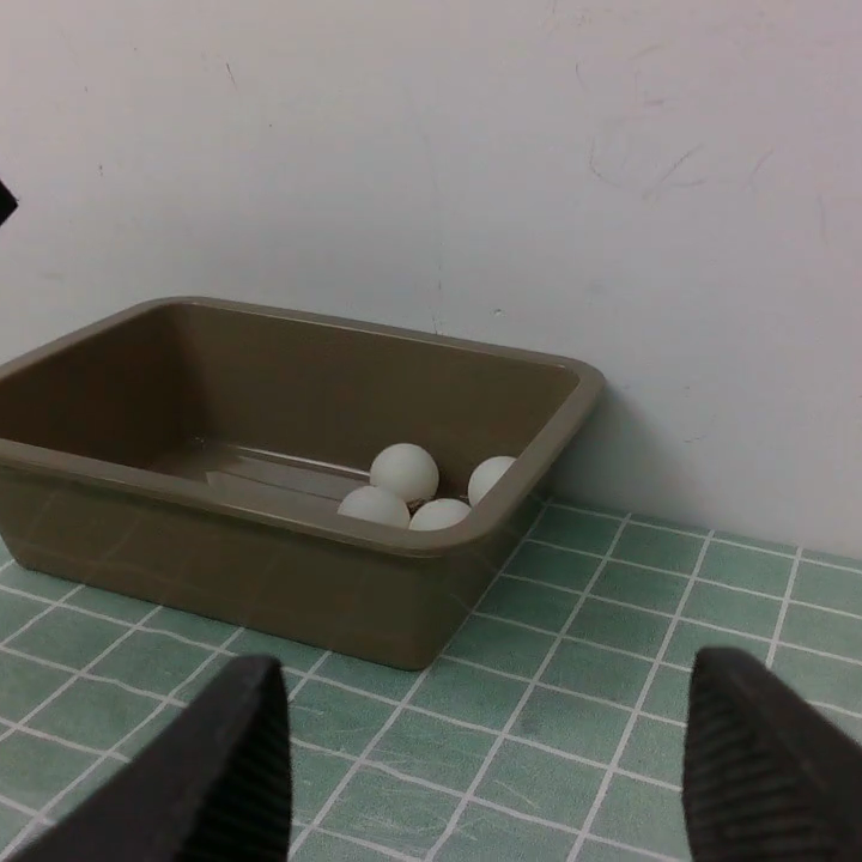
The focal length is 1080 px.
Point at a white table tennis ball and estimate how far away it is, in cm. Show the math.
Pixel: (407, 477)
Endpoints: (377, 456), (437, 486)
Size in the image = √((437 - 377)² + (486 - 456)²) = 67 px
True size ≈ 3.8 cm
Depth = focal length · true size / size in the image = 1080 · 3.8 / 67 = 61.3 cm
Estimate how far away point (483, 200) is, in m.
0.60
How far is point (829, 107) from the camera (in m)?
0.51
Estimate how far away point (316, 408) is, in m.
0.67
